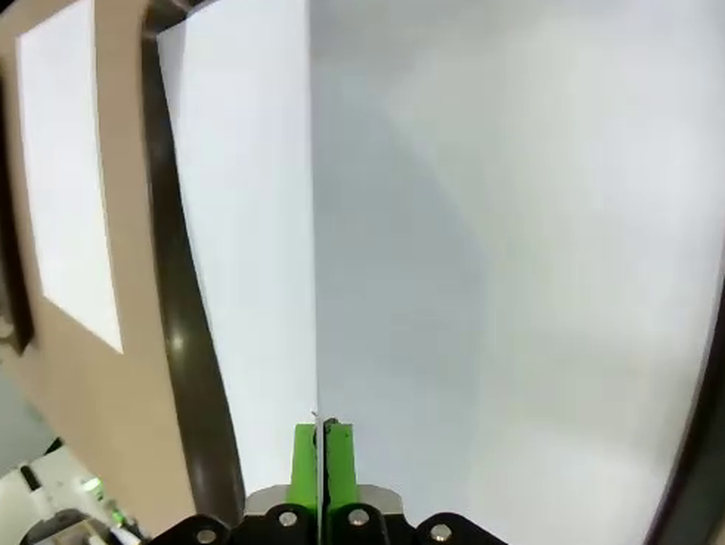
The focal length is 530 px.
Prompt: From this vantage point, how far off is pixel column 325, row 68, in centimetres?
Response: 20.3 cm.

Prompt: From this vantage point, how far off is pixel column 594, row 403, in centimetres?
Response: 16.2 cm.

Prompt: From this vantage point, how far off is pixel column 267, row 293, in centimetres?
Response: 25.4 cm.

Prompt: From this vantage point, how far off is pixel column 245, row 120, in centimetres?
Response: 23.0 cm.

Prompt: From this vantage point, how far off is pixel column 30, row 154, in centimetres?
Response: 47.6 cm.

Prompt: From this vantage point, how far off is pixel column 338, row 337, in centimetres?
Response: 23.3 cm.

